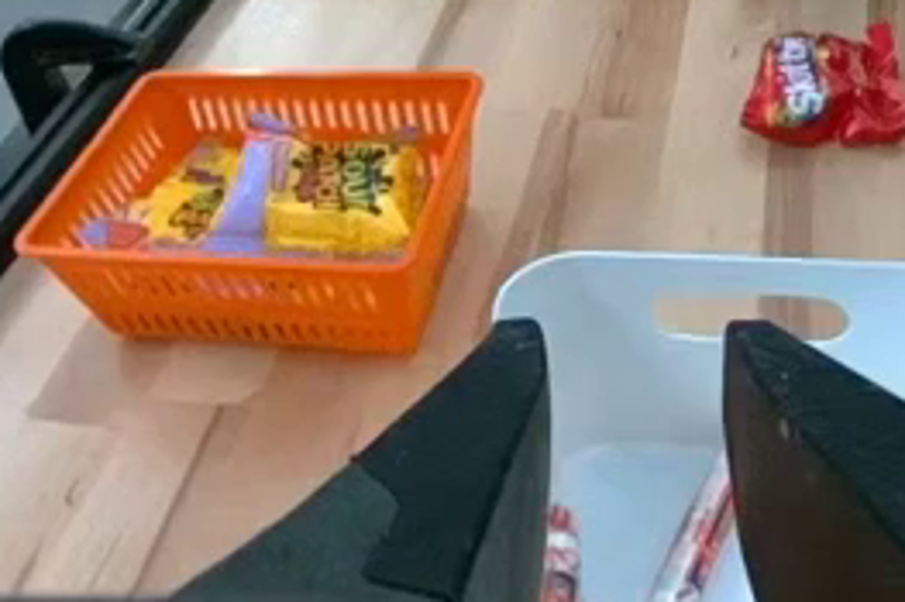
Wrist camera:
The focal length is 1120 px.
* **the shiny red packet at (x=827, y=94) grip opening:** 2.4 inches
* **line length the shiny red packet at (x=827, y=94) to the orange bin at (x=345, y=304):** 8.6 inches
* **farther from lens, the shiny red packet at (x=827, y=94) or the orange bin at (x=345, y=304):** The shiny red packet
